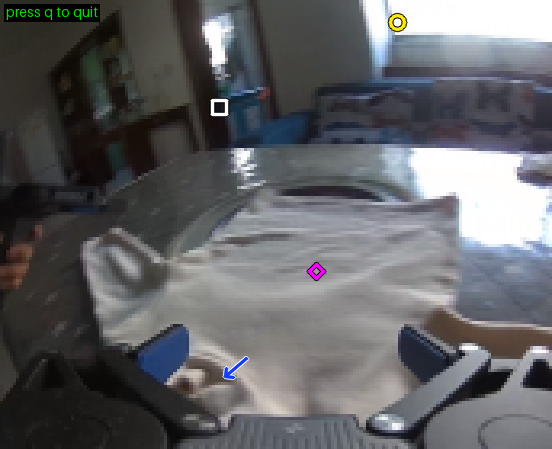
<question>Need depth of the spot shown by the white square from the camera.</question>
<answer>Approx. 2.92 m.</answer>
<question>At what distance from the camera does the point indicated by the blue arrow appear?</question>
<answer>Approx. 0.20 m.</answer>
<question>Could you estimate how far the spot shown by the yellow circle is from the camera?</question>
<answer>Approx. 2.23 m.</answer>
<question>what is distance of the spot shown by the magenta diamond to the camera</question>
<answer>Approx. 0.30 m.</answer>
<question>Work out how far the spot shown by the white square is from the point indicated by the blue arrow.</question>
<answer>Approx. 3.03 m.</answer>
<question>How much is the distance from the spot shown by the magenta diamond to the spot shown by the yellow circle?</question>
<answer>Approx. 2.80 m.</answer>
